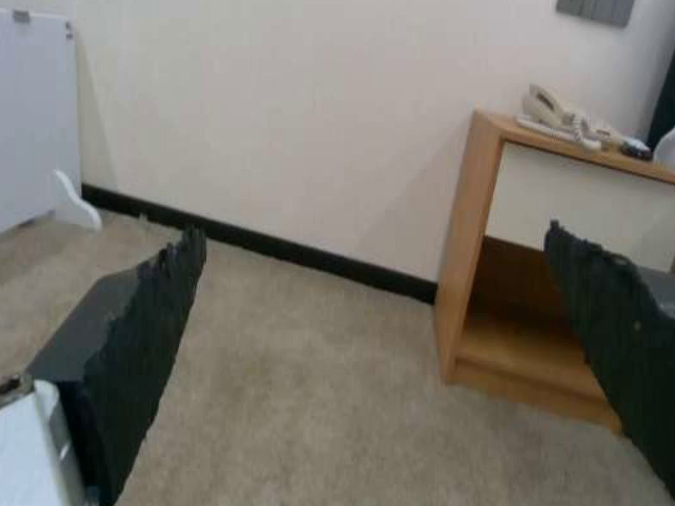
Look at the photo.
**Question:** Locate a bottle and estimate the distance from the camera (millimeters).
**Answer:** not in view

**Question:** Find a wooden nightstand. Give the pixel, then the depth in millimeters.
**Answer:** (522, 279), 1109 mm

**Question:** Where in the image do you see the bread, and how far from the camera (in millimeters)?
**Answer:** no bread in this image

